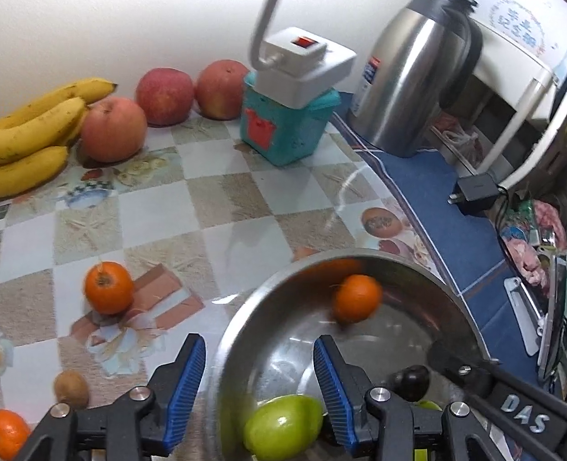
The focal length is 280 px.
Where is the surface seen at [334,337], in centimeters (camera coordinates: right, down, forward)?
(4.0, 7.9, 19.6)

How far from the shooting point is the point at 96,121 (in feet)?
0.690

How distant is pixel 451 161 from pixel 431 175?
0.122 metres

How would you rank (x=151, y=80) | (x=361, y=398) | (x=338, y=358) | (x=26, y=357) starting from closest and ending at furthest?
1. (x=361, y=398)
2. (x=338, y=358)
3. (x=26, y=357)
4. (x=151, y=80)

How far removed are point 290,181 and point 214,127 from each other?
12.1 cm

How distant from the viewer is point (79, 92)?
220 millimetres

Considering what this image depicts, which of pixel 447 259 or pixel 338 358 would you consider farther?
pixel 447 259

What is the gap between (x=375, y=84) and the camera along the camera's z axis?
1.082 ft

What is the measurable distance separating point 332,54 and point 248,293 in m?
0.229

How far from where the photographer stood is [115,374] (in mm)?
142

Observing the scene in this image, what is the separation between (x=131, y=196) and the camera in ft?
0.741

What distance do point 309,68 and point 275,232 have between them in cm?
14.1

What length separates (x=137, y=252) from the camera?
197 mm

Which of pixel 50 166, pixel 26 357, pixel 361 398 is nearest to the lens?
pixel 361 398

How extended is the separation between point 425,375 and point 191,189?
0.819 ft

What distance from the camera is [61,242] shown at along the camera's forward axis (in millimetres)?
183

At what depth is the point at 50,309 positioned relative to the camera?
0.492 ft

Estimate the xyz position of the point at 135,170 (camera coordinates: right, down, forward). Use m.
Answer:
(-0.145, -0.064, 0.246)

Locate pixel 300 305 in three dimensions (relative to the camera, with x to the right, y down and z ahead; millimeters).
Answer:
(13, 53, 194)

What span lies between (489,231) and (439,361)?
1.036 feet

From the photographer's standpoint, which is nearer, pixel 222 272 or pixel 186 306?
pixel 186 306

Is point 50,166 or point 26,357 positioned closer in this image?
point 26,357

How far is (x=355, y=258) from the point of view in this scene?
0.205m
